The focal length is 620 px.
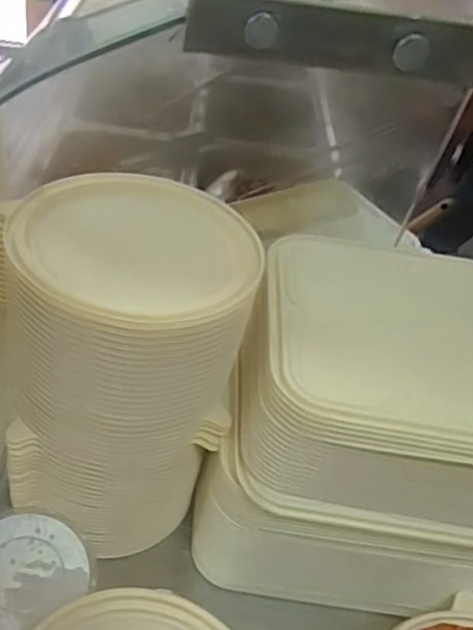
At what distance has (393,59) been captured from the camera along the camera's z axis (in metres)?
0.454

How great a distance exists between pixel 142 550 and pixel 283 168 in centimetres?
88.6

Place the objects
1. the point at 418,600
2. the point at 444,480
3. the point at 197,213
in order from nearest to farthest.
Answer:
the point at 444,480 < the point at 197,213 < the point at 418,600

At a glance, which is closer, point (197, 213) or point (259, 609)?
point (197, 213)

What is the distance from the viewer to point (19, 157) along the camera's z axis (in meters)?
1.023

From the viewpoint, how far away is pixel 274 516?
1.548 feet

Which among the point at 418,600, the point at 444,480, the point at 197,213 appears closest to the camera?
the point at 444,480

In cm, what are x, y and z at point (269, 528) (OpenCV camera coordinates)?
(2.2, 16.8, 48.4)

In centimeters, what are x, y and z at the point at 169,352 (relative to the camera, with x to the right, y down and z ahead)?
(-4.8, 2.7, 41.7)

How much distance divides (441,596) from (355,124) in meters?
1.086

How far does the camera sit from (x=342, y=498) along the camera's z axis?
1.486ft

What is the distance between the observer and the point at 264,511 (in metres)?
0.468

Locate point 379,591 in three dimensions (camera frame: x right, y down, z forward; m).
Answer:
(0.116, 0.237, 0.541)

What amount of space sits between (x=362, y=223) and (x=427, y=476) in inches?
15.85

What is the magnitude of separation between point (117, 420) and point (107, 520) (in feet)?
0.432

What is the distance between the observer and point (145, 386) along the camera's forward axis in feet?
1.380

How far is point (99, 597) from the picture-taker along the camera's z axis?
0.394 metres

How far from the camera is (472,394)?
443 mm

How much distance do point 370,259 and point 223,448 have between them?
0.635 feet

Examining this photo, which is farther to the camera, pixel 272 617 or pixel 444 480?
pixel 272 617

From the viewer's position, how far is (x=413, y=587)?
1.750 ft

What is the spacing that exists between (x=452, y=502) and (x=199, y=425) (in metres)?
0.182
